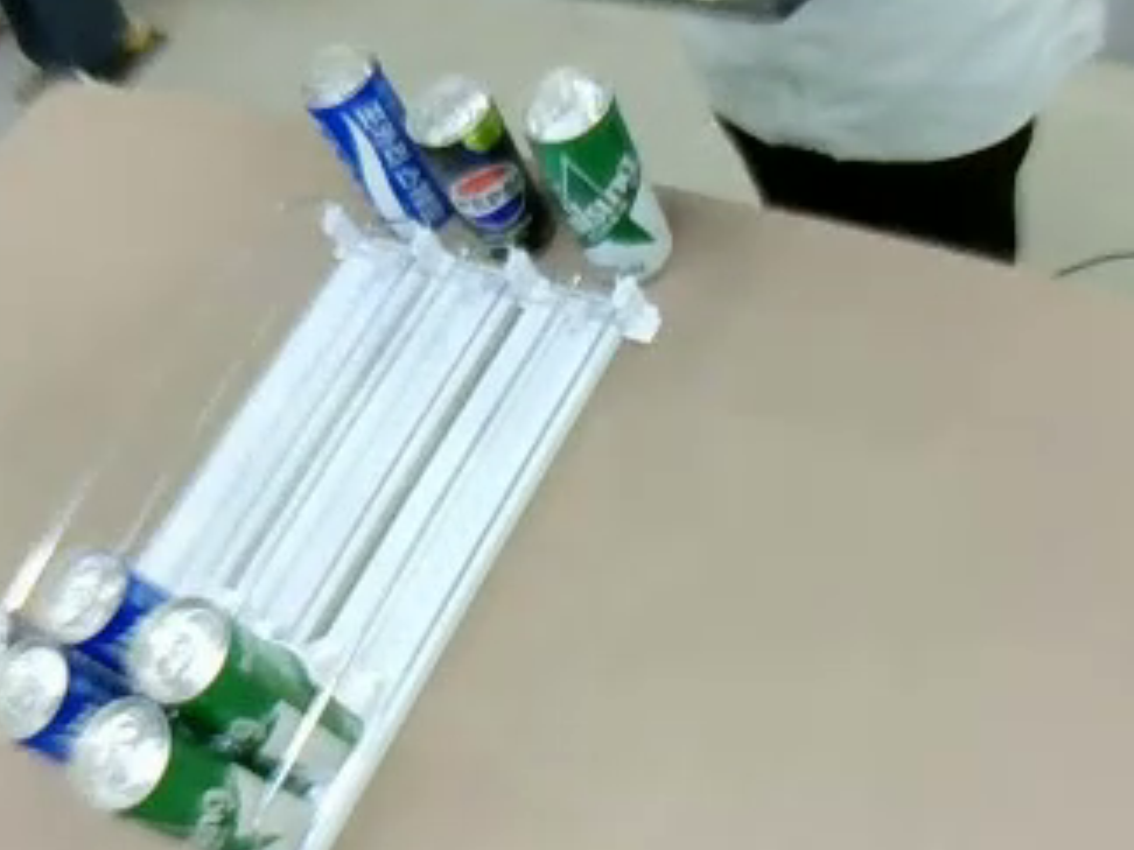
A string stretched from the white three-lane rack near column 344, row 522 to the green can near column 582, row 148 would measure 9.8 in.
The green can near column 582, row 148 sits 25.2 in from the camera.
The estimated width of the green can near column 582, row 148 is 1.9 in.
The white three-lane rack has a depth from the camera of 28.1 in.
